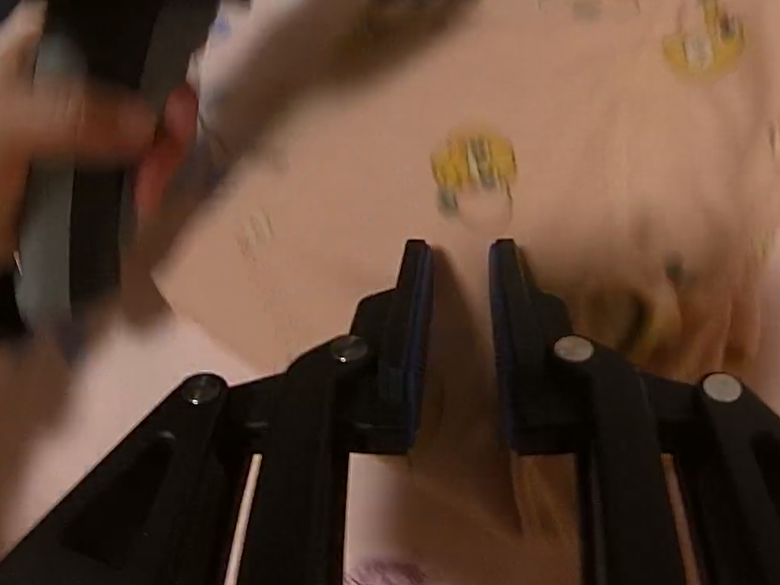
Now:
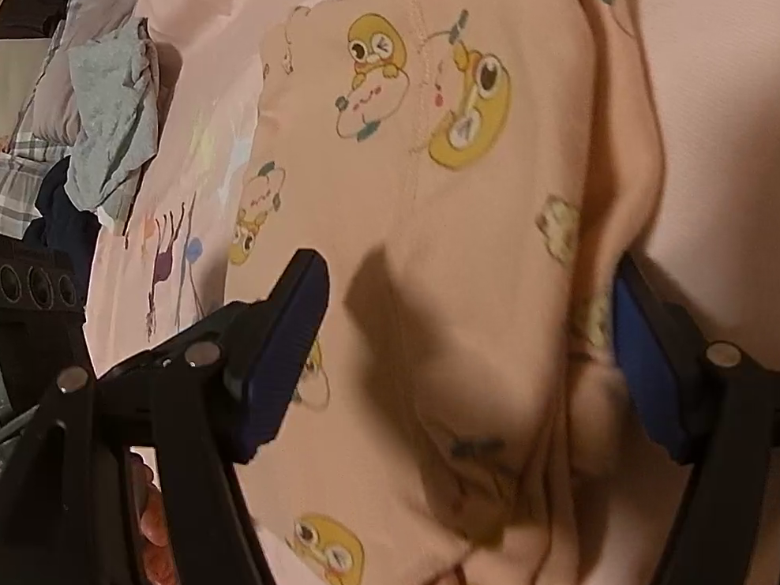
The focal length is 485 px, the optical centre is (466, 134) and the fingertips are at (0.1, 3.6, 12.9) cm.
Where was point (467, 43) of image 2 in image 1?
[719, 3]
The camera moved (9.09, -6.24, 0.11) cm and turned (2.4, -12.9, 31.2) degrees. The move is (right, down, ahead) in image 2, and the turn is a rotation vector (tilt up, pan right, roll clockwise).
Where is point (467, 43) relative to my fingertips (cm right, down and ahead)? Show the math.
In image 1: (719, 3)
Lens distortion: too large to triangulate
Estimated depth ~ 13.6 cm
Right of the camera = (x - centre x) * depth / focal length = (467 - 466) * 13.6 / 485 = 0.0 cm
Down from the camera = (y - centre y) * depth / focal length = (43 - 134) * 13.6 / 485 = -2.6 cm
From the fingertips = (right, down, depth) - fingertips = (0.0, -2.6, 13.6) - (0.1, 3.6, 12.9) = (-0.1, -6.2, 0.7) cm
Between the fingers? no
